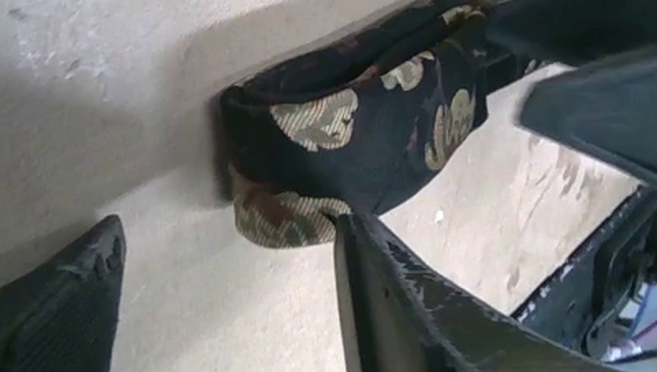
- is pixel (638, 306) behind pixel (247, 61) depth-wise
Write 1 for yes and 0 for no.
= 1
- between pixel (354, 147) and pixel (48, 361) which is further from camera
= pixel (354, 147)
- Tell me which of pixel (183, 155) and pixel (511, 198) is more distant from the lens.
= pixel (511, 198)
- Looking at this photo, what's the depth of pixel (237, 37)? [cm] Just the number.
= 16.3
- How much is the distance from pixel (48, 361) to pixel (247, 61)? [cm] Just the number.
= 9.3
